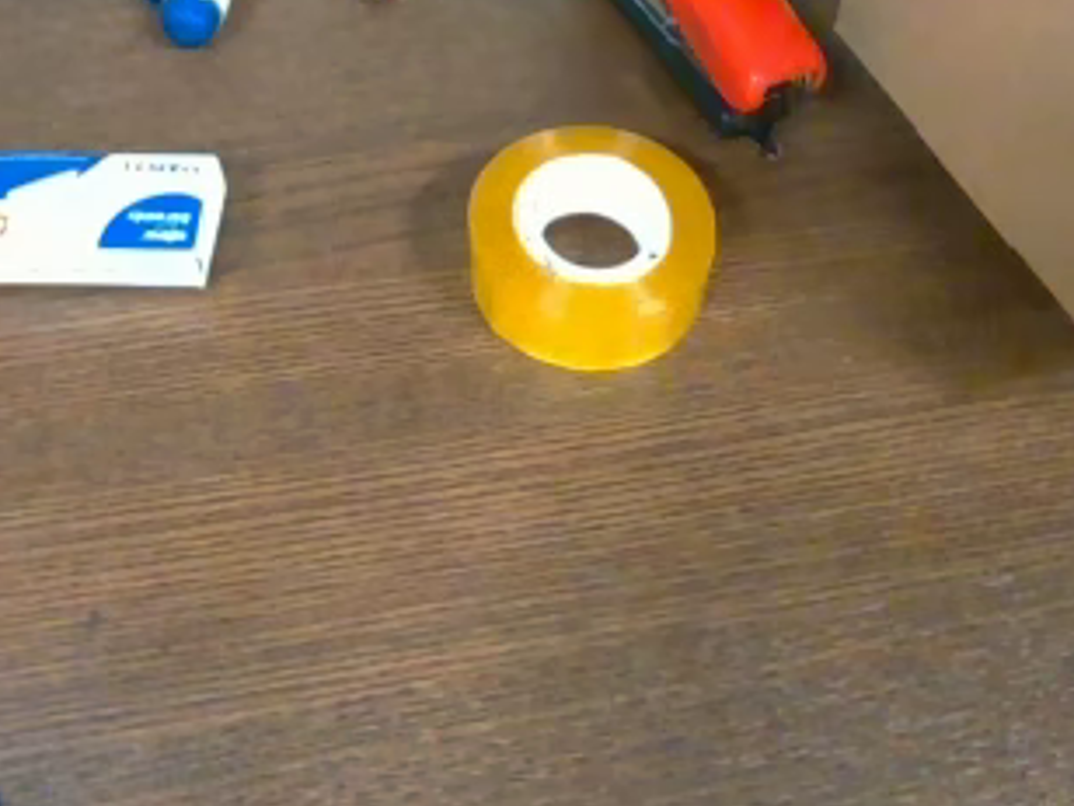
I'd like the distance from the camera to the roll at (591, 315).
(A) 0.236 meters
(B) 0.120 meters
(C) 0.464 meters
(A)
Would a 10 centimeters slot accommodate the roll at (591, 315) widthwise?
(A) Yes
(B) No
(A)
